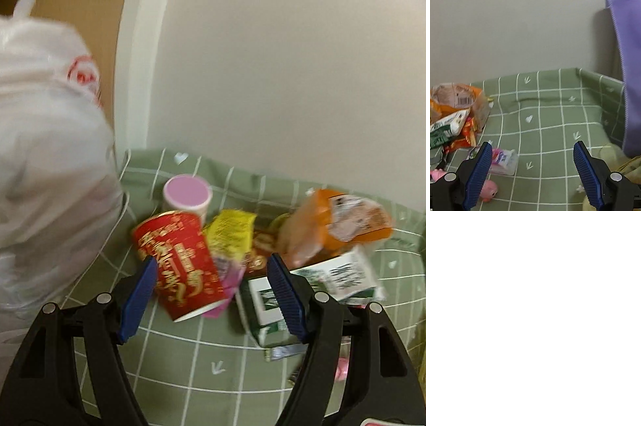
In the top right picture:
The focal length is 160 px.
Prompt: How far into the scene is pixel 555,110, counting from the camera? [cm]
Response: ~33.1cm

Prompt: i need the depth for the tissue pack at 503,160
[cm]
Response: ~27.8cm

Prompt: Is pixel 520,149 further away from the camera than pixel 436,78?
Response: Nope

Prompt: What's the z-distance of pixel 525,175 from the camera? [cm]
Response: ~27.4cm

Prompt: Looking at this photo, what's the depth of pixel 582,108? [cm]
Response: ~32.6cm

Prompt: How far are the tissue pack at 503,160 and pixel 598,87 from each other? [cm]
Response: ~22.9cm

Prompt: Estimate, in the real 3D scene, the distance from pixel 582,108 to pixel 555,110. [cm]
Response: ~5.6cm

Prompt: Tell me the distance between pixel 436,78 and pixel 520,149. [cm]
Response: ~31.3cm

